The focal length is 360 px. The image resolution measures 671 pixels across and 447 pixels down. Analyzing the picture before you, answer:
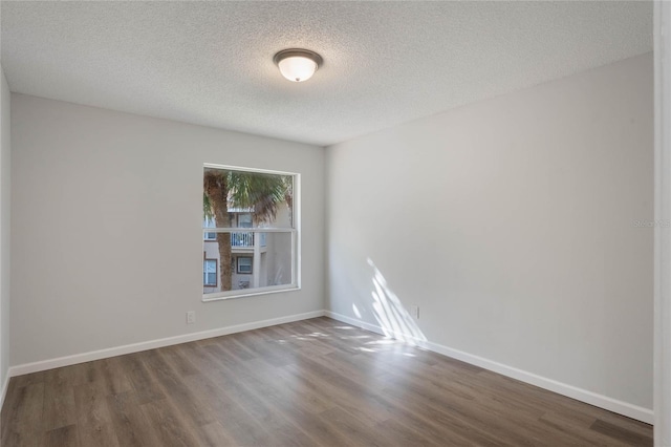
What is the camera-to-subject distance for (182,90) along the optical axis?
3123mm

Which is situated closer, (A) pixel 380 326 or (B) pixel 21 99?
(B) pixel 21 99

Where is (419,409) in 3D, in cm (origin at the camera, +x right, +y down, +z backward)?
(61, 135, -259)

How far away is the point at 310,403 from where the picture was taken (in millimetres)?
2670

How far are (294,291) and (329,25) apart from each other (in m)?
3.63

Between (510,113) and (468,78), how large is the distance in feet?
1.98

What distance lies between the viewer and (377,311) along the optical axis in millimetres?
4465

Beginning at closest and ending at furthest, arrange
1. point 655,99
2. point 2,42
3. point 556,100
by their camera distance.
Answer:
point 655,99
point 2,42
point 556,100

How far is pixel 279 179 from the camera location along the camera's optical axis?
505 centimetres

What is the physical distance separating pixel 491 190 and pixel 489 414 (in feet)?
6.13

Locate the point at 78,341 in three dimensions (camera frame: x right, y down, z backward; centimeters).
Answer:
(-247, 113, -341)

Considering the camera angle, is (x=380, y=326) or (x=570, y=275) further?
(x=380, y=326)

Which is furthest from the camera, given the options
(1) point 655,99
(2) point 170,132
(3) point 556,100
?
(2) point 170,132

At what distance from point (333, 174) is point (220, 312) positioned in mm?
2401

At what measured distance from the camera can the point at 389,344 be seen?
3.99m

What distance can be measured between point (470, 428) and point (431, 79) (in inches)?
102

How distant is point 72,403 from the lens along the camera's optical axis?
8.72 ft

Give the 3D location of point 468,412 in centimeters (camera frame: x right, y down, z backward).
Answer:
(95, 135, -254)

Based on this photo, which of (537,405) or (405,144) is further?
(405,144)

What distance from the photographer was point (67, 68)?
2688mm

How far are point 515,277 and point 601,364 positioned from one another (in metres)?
0.84

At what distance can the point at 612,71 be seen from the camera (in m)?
2.58

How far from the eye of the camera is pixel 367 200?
4605mm
